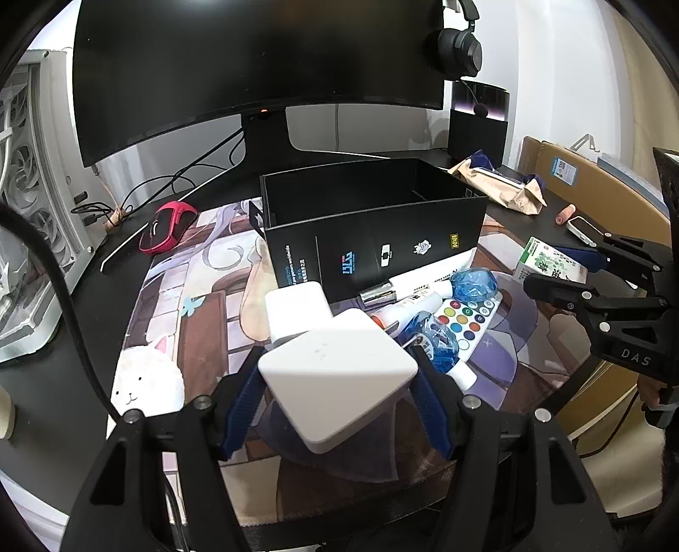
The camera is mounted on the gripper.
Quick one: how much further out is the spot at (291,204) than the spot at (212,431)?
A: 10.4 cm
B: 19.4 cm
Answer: B
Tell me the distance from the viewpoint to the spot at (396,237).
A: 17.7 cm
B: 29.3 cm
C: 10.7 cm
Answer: A
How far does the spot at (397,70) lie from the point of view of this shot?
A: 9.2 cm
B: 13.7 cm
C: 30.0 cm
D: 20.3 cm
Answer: C
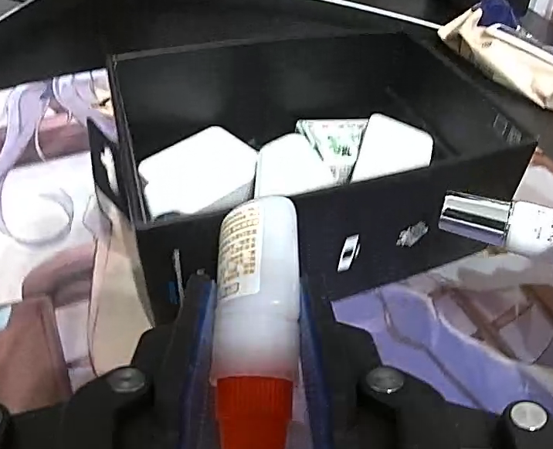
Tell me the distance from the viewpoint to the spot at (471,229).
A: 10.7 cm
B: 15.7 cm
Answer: B
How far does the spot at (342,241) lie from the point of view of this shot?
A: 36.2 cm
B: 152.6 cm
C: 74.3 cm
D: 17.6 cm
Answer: D
